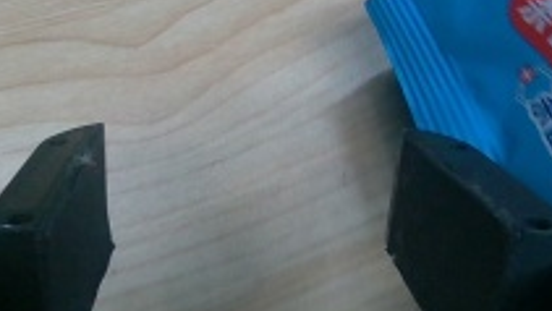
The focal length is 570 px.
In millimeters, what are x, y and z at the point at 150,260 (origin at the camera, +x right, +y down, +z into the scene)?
(-29, 24, 129)

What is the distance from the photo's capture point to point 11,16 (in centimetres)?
15.3

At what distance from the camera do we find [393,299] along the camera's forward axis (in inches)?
5.32

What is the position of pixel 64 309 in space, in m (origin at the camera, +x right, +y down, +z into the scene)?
(-0.029, 0.022, 0.076)

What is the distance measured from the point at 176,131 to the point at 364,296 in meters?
0.061

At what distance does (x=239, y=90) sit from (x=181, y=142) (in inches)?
0.88

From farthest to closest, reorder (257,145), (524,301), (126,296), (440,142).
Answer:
(257,145) → (126,296) → (440,142) → (524,301)

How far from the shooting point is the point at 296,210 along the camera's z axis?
0.463 feet

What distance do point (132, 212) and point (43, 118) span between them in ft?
0.116

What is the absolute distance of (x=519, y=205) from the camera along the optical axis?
80 mm

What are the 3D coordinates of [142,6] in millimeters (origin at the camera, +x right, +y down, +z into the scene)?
(-39, -44, 161)

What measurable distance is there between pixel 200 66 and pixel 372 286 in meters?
0.072

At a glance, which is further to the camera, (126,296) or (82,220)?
(126,296)

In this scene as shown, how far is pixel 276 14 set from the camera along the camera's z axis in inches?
6.58

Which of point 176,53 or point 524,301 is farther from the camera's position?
point 176,53

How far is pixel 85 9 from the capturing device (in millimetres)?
158

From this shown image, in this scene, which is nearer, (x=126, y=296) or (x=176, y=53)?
(x=126, y=296)

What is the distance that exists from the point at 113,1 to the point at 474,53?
98 mm

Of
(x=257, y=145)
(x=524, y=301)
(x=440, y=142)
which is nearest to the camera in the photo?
(x=524, y=301)

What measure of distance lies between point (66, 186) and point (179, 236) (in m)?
0.056

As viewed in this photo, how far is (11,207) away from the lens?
7.3cm

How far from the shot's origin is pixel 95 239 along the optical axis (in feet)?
0.298

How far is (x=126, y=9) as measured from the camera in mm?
160
